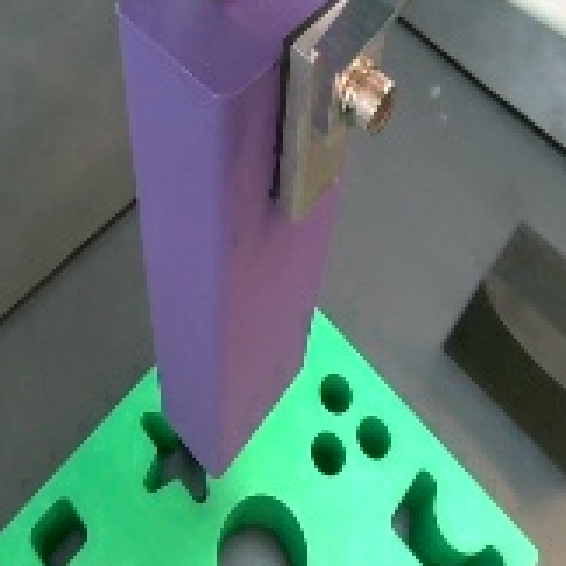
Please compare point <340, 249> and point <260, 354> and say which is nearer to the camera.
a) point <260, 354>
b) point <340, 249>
a)
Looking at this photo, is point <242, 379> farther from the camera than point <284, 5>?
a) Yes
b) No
a)
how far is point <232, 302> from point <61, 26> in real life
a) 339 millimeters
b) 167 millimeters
a)
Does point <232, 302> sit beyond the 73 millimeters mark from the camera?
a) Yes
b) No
a)
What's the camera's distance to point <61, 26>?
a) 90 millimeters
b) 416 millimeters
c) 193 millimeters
b)
